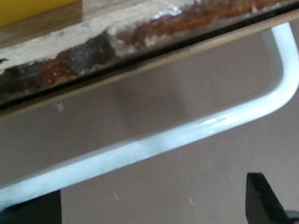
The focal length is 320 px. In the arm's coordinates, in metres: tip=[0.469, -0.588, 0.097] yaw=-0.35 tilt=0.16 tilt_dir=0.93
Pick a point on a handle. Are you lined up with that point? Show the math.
Handle: at (152, 144)
Spot straight below the gripper: (153, 149)
Error right in the picture ≈ 0.002 m
Error up in the picture ≈ 0.029 m
Picture right, in the arm's axes = (cos(yaw), sin(yaw)) = (cos(-0.35), sin(-0.35)) = (0.939, -0.343)
Picture up, in the arm's axes = (-sin(yaw), cos(yaw)) = (0.343, 0.939)
Move = error right · picture right + error up · picture up = 0.002 · (0.939, -0.343) + 0.029 · (0.343, 0.939) = (0.012, 0.027) m
Target = tip + move = (0.469, -0.588) + (0.012, 0.027) = (0.481, -0.561) m
Distance to move = √(0.012² + 0.027²) = 0.030 m
Lined up (within 0.02 m)? 0.030 ≥ 0.02, so no
